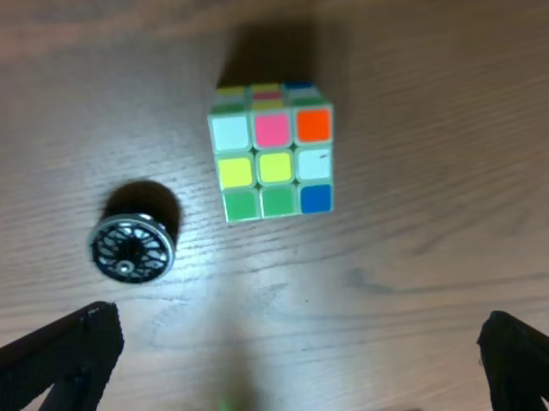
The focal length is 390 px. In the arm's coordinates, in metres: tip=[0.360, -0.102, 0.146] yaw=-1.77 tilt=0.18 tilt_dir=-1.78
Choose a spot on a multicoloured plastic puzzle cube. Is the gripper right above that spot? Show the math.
Multicoloured plastic puzzle cube: pixel (270, 119)
Going straight down, the gripper lands at: (261, 185)
Error right in the image ≈ 0.005 m
Error up in the image ≈ 0.032 m
Image right, in the arm's axes = (cos(yaw), sin(yaw)) = (cos(-1.77), sin(-1.77)) = (-0.198, -0.980)
Image up, in the arm's axes = (-sin(yaw), cos(yaw)) = (0.980, -0.198)
Move = error right * image right + error up * image up = 0.005 * (-0.198, -0.980) + 0.032 * (0.980, -0.198) = (0.030, -0.011) m
New position = tip + move = (0.360, -0.102) + (0.030, -0.011) = (0.390, -0.113) m
Length of the move = sqrt(0.030^2 + (-0.011)^2) = 0.032 m
Lined up (within 0.02 m)? 0.032 >= 0.02, so no
